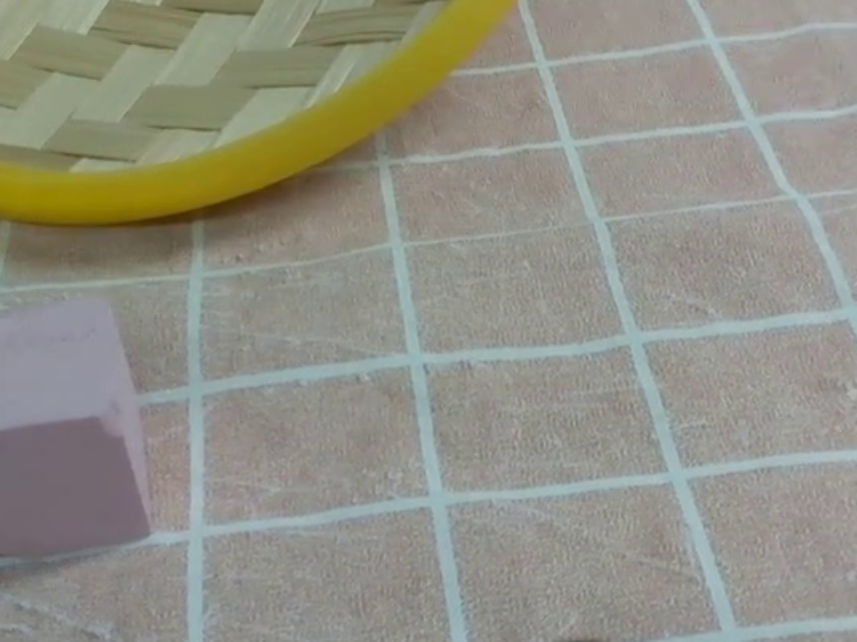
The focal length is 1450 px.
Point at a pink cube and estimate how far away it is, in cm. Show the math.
Position in the image: (34, 392)
Edges: (17, 314), (56, 553)
Span in pixels = sqrt((56 - 17)^2 + (553 - 314)^2) = 242 px
Actual span ≈ 4.7 cm
Depth = focal length * actual span / span in pixels = 1450 * 4.7 / 242 = 28.2 cm
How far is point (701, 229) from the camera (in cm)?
34.2
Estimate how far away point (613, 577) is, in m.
0.27
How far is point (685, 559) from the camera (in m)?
0.27
